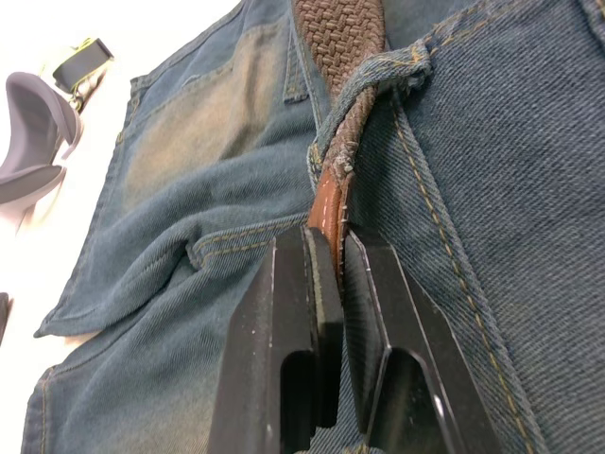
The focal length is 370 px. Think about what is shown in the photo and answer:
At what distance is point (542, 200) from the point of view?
85mm

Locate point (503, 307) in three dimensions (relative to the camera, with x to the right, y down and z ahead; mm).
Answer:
(45, 18, 83)

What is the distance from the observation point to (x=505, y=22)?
10.0 centimetres

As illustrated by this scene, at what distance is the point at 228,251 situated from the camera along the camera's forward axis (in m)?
0.149

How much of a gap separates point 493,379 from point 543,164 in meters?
0.050

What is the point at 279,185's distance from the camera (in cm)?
15.7

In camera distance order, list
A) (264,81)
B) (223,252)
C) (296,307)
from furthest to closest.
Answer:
(264,81)
(223,252)
(296,307)

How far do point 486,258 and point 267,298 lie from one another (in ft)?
0.183

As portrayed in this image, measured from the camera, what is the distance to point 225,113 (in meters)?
0.221

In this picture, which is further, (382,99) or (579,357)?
(382,99)

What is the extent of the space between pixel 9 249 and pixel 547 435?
41.7 cm

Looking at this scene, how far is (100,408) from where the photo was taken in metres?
0.174

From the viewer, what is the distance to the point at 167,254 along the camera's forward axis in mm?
168

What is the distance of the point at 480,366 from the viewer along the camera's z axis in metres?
0.082

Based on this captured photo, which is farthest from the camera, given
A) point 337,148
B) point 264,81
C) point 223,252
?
point 264,81

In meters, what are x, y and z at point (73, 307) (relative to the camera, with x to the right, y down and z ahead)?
(-0.140, 0.049, 0.224)

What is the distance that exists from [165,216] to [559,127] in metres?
0.164

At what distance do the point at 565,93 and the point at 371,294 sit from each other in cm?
6.9

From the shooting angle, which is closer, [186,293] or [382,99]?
[382,99]

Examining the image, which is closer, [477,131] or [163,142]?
[477,131]

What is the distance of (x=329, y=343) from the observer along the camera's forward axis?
2.45 inches

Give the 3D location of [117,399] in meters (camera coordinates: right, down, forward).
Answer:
(-0.086, 0.080, 0.170)

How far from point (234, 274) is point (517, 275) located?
0.100 metres
